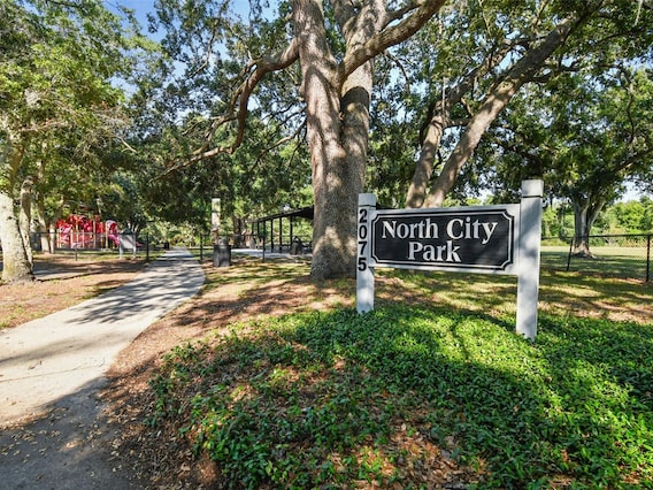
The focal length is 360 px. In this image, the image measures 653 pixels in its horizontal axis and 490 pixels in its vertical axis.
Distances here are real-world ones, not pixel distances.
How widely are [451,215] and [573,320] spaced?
2.35 meters

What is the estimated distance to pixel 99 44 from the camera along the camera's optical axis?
950 cm

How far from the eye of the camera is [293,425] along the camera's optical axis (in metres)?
2.20

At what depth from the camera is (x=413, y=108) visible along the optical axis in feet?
42.7

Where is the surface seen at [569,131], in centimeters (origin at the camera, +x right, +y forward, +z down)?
(885, 1285, -412)

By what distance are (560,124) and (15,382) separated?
51.7 feet

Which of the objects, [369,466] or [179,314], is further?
[179,314]

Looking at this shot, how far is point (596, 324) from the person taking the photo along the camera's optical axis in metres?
4.40

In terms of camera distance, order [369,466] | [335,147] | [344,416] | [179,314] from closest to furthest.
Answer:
[369,466]
[344,416]
[179,314]
[335,147]

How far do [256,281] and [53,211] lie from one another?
96.8 feet

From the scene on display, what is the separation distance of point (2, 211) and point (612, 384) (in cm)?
1170

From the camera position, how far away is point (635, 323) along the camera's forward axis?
182 inches

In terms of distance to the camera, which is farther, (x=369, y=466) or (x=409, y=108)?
(x=409, y=108)

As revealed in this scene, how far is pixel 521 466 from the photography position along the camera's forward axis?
178cm

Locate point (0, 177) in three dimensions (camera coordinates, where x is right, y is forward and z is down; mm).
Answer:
(-7360, 8145, -1518)

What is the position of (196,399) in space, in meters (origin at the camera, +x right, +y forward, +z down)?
(-0.96, 2.64, 1.14)

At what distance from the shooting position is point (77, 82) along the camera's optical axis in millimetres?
7854

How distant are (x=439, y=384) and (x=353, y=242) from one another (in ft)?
16.7

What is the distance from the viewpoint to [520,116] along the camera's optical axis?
44.2 feet

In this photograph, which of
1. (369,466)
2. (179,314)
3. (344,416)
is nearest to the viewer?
(369,466)

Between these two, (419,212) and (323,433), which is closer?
(323,433)

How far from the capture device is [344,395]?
99.2 inches

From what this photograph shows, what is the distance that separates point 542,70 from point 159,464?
13.8 metres
